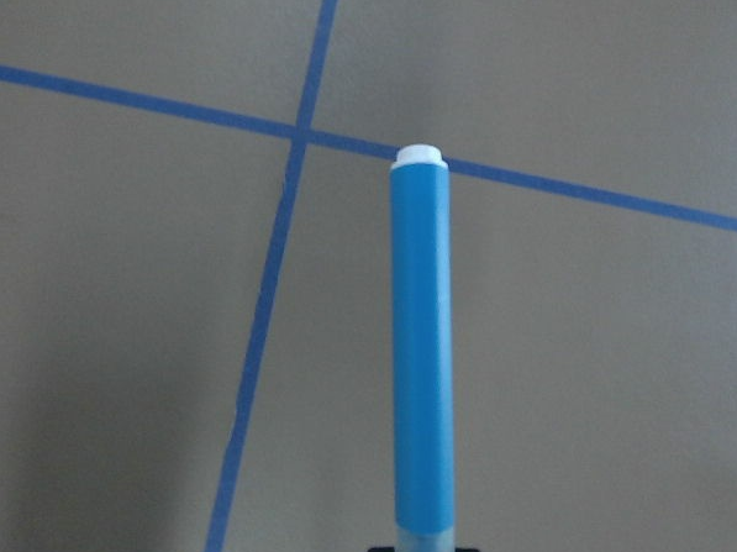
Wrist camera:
Can you tell if point [542, 369] is more than 9 inches away from the camera? Answer in JSON.
=> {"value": true}
Find the distance between the blue pen at [422, 346] and point [645, 204]. Give it in inches. Answer in JSON.
=> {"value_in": 13.2}
distance from camera to the blue pen at [422, 346] in inches? Answer in JSON.
=> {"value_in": 5.5}
How far back from the lens is point [240, 256] in inches? Answer in JSON.
=> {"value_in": 14.3}
Point [645, 204] or point [425, 452], which one's closer? Answer in JSON.
=> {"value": "point [425, 452]"}
How far does point [643, 321] lie from the point of view of this shot in inches? Answer in JSON.
=> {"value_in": 15.7}
How far away does point [336, 383] sit from the point where this was shot in inches? Answer in JSON.
=> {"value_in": 14.2}
